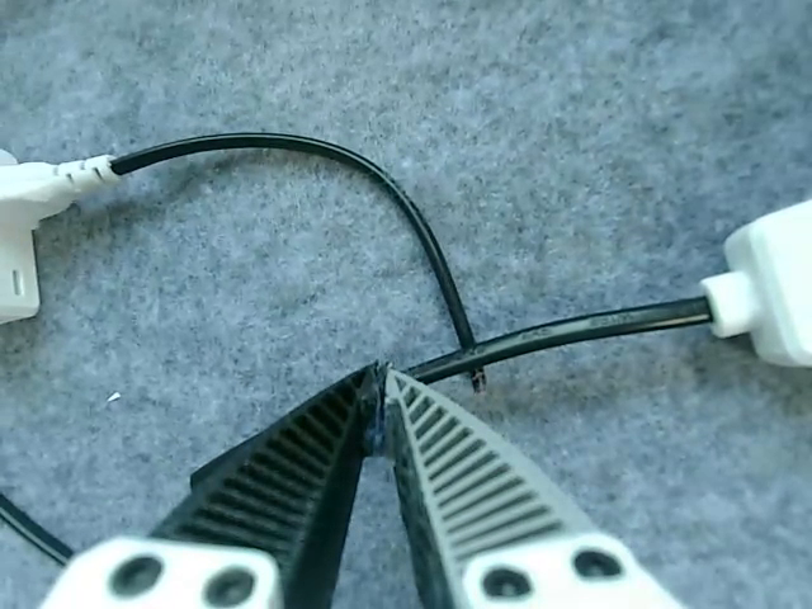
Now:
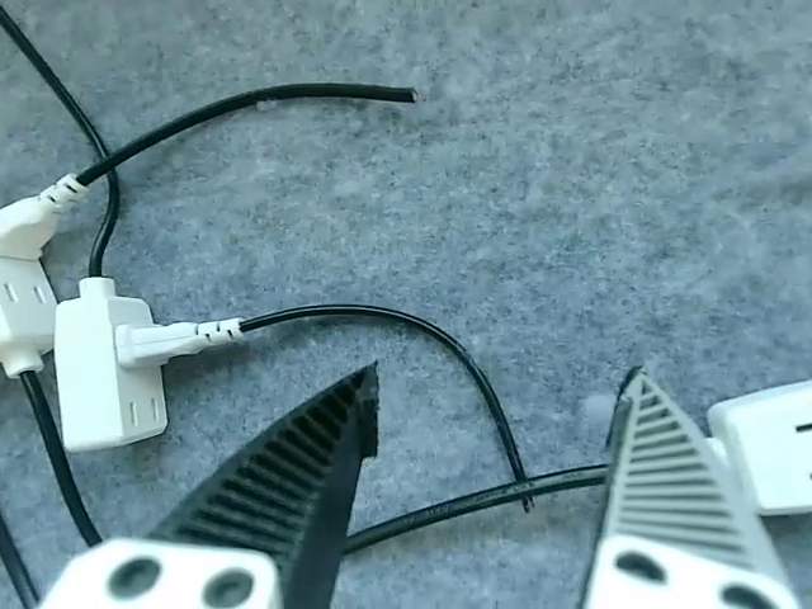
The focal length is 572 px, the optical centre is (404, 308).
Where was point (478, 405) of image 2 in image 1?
[415, 256]
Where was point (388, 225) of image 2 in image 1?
[301, 31]
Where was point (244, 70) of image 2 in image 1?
out of view
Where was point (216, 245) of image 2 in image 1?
[95, 79]
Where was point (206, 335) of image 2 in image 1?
[67, 176]
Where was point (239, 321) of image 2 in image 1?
[109, 159]
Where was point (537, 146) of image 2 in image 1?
out of view
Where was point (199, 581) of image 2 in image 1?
on the gripper
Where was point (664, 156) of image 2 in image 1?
out of view
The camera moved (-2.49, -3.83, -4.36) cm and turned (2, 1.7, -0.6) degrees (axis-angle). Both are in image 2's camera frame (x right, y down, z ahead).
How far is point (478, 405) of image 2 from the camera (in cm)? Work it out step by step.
In image 1: (415, 256)
Lens distortion: small
Corrected for the turn = (415, 256) rotated by (-2, -1.7, 0.6) degrees = (398, 276)
Parallax in y = 276 − 405 = -129 px
Pixels from centre = 276 − 308 = -32 px
Depth = (focal length × move down − pixels from centre × move ahead) ÷ parallax = (572 × (-3.83) − (-32) × (-4.36)) ÷ (-129) = (-2190.76 − 139.52) ÷ (-129) = -2330.28 ÷ (-129) = 18.1 cm
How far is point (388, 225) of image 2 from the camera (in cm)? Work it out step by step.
In image 1: (301, 31)
Lens distortion: small
Corrected for the turn = (301, 31) rotated by (-2, -1.7, 0.6) degrees = (288, 53)
Parallax in y = 53 − 225 = -172 px
Pixels from centre = 53 − 308 = -255 px
Depth = (focal length × move down − pixels from centre × move ahead) ÷ parallax = (572 × (-3.83) − (-255) × (-4.36)) ÷ (-172) = (-2190.76 − 1111.8) ÷ (-172) = -3302.56 ÷ (-172) = 19.2 cm
